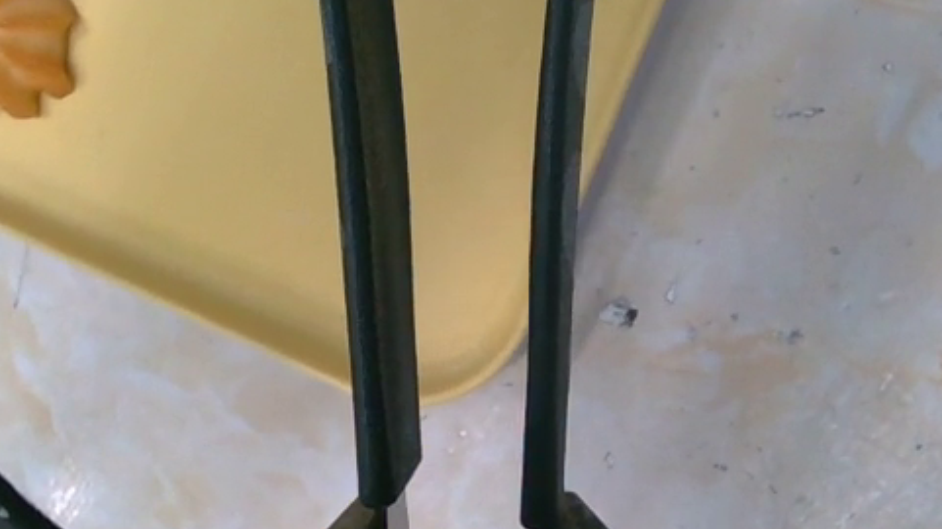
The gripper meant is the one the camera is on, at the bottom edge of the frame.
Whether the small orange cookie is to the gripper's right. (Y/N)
N
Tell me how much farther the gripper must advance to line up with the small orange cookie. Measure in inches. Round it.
roughly 5 inches
